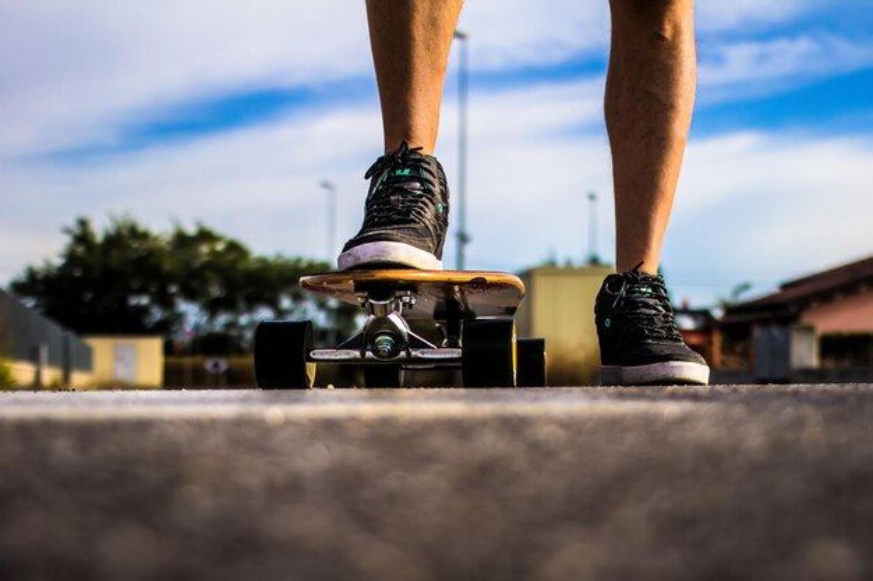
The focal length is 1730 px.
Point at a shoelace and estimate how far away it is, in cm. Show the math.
Position in the image: (400, 188)
Endpoints: (385, 225), (417, 148)
Apparent size = sqrt((417 - 385)**2 + (225 - 148)**2) = 83 px
Physical size ~ 8.1 cm
Depth = focal length * physical size / apparent size = 1730 * 8.1 / 83 = 168.8 cm
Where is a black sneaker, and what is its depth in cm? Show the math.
Position in the image: (402, 213)
Endpoints: (382, 265), (424, 155)
Apparent size = sqrt((424 - 382)**2 + (265 - 155)**2) = 118 px
Physical size ~ 11.5 cm
Depth = focal length * physical size / apparent size = 1730 * 11.5 / 118 = 168.6 cm
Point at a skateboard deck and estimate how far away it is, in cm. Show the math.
Position in the image: (426, 291)
Endpoints: (300, 283), (520, 297)
Apparent size = sqrt((520 - 300)**2 + (297 - 283)**2) = 220 px
Physical size ~ 22.9 cm
Depth = focal length * physical size / apparent size = 1730 * 22.9 / 220 = 180.1 cm
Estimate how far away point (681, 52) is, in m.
1.733
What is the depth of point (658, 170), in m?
1.716
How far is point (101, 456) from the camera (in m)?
0.867
